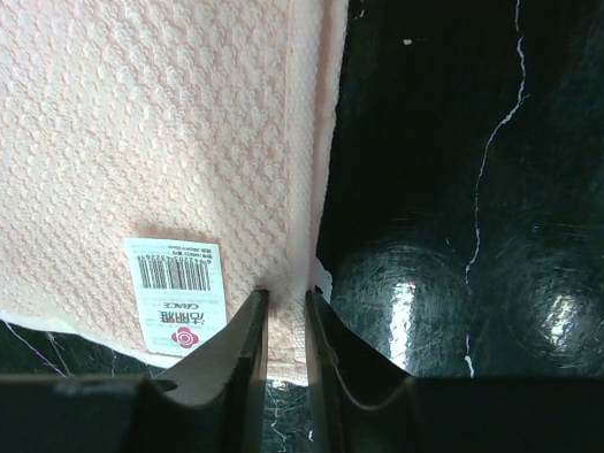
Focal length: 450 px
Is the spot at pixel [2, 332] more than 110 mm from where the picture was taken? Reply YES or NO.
YES
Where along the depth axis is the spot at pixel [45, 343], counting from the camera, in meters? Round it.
0.21
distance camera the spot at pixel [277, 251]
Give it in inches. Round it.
5
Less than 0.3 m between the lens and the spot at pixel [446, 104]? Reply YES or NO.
YES
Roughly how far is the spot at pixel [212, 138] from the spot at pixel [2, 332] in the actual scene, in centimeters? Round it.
17
